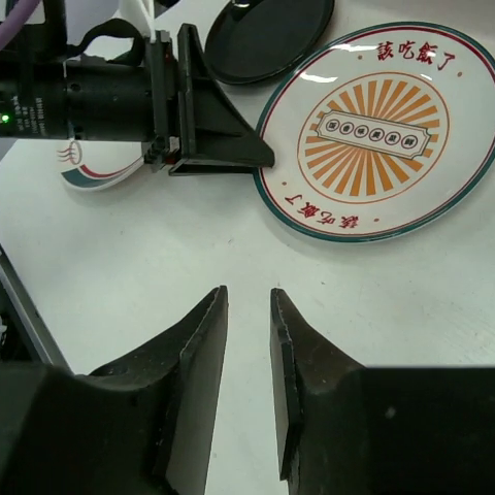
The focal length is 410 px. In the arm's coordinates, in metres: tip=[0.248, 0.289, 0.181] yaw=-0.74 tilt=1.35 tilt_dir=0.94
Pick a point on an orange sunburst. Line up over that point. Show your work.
Orange sunburst: pixel (381, 98)
Spot straight below the gripper: (359, 365)
Offset right in the image ≈ 0.043 m
Offset up in the image ≈ 0.217 m
Image right, in the arm's axes = (cos(yaw), sin(yaw)) = (cos(-0.74), sin(-0.74)) = (0.738, -0.674)
Image up, in the arm's axes = (-sin(yaw), cos(yaw)) = (0.674, 0.738)
Move = offset right × image right + offset up × image up = 0.043 × (0.738, -0.674) + 0.217 × (0.674, 0.738) = (0.178, 0.131) m
Goal = tip + move = (0.248, 0.289) + (0.178, 0.131) = (0.426, 0.420) m
Length of the move = √(0.178² + 0.131²) = 0.221 m
Lined up to begin with (within 0.02 m)? 0.221 ≥ 0.02, so no
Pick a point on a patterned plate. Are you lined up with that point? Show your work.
Patterned plate: pixel (105, 170)
Spot straight below the gripper: (359, 365)
Offset right in the image ≈ -0.276 m
Offset up in the image ≈ 0.241 m
Image right, in the arm's axes = (cos(yaw), sin(yaw)) = (cos(-0.74), sin(-0.74)) = (0.738, -0.674)
Image up, in the arm's axes = (-sin(yaw), cos(yaw)) = (0.674, 0.738)
Move = offset right × image right + offset up × image up = -0.276 × (0.738, -0.674) + 0.241 × (0.674, 0.738) = (-0.041, 0.364) m
Goal = tip + move = (0.248, 0.289) + (-0.041, 0.364) = (0.207, 0.653) m
Length of the move = √((-0.041)² + 0.364²) = 0.366 m
Lined up (within 0.02 m)? 0.366 ≥ 0.02, so no
